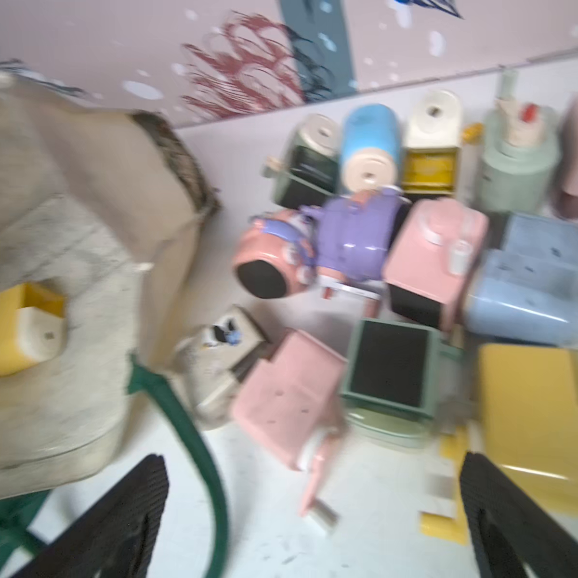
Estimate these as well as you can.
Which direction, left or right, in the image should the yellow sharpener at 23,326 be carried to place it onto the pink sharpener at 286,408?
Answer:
right
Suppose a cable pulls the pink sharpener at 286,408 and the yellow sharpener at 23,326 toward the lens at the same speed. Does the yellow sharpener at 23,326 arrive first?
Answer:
no
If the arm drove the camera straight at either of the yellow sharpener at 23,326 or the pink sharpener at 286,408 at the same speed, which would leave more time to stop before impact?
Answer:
the yellow sharpener
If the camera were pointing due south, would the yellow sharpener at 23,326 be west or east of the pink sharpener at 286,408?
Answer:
east
